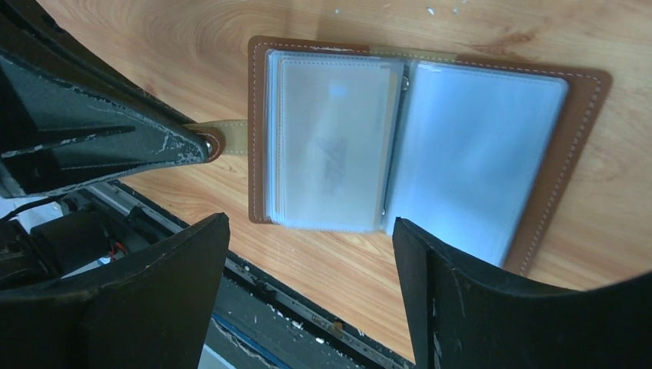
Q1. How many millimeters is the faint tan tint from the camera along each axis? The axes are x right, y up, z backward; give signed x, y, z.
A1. [-112, 104, -243]

